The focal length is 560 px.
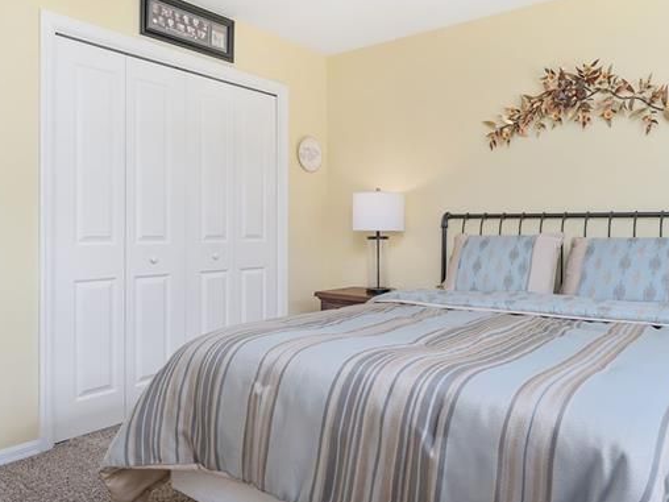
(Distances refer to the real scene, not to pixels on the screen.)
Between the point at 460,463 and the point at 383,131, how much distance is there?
10.3 ft

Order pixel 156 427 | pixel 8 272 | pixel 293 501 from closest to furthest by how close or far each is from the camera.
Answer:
pixel 293 501 < pixel 156 427 < pixel 8 272

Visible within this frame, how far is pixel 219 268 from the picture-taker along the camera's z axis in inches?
145

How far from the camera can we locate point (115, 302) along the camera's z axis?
312cm

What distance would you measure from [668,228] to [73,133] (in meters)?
3.12

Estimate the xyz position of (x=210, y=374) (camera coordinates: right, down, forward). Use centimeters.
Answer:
(-37, 37, 173)

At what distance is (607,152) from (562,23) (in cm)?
81

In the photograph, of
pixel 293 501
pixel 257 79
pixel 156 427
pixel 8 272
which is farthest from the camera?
pixel 257 79

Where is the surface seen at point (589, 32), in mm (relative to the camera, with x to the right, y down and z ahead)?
(1456, -1247, 3069)

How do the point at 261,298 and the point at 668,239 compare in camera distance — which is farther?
the point at 261,298

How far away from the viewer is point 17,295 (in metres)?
2.69

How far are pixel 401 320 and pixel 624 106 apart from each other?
6.21ft

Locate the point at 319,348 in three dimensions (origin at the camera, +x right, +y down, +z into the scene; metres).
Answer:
(-0.04, 0.28, 1.62)

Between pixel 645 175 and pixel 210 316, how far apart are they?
2703mm

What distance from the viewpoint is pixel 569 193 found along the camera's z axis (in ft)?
10.4

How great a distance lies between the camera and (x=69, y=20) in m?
2.83

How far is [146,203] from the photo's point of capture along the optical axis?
10.7 ft

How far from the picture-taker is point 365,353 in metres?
1.55

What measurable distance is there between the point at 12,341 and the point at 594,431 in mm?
2558

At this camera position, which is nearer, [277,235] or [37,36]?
[37,36]

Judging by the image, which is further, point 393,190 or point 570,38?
point 393,190

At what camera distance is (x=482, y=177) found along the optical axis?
3.53 metres

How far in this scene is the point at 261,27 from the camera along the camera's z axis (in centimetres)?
379
